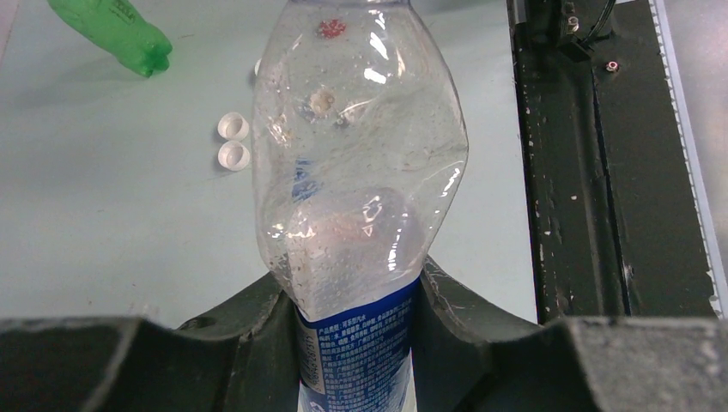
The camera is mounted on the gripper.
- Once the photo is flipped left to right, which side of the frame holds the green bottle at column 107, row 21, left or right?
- right
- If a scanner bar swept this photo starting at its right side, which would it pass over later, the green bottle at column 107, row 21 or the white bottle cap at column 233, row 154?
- the green bottle
